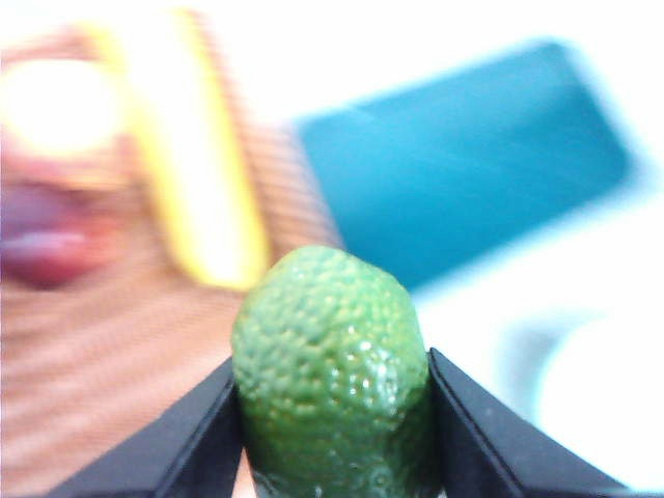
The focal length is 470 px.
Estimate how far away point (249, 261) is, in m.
0.28
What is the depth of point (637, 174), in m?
0.39
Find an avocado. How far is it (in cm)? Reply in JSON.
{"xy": [330, 389], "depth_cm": 8.8}
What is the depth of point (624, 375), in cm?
34.0
